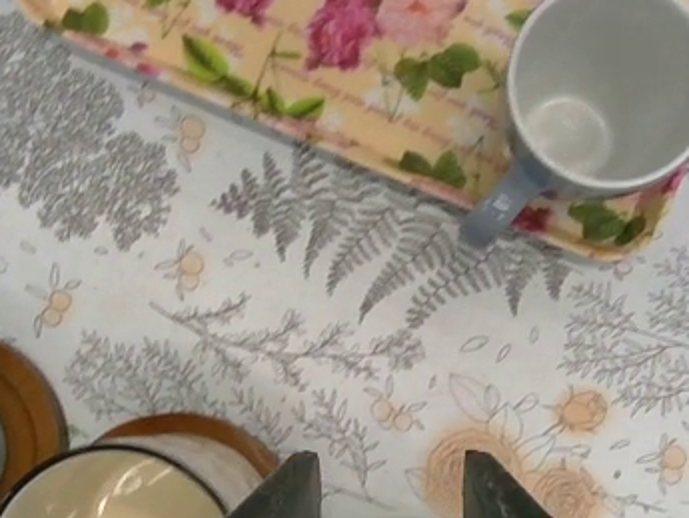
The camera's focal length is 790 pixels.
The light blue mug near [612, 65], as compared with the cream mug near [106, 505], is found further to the right in the image.
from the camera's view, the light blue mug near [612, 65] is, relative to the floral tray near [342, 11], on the right.
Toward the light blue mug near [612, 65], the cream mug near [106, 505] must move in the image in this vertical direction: up.
